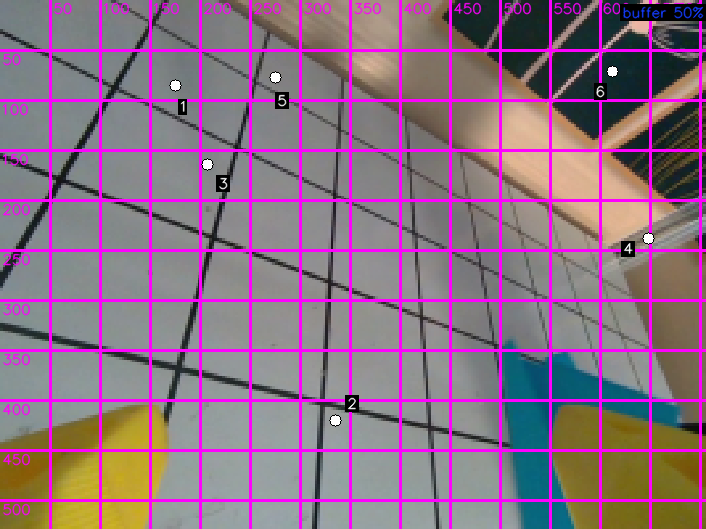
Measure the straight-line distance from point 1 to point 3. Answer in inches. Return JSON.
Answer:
{"value_in": 3.3}
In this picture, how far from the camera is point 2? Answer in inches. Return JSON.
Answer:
{"value_in": 11.9}
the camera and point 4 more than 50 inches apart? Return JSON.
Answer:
{"value": false}
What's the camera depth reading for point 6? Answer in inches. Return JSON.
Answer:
{"value_in": 22.0}
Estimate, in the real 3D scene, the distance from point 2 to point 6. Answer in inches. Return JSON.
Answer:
{"value_in": 22.2}
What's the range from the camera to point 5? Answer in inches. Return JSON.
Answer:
{"value_in": 17.9}
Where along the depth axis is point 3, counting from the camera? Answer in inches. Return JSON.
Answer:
{"value_in": 13.6}
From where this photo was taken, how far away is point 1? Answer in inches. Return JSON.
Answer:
{"value_in": 14.5}
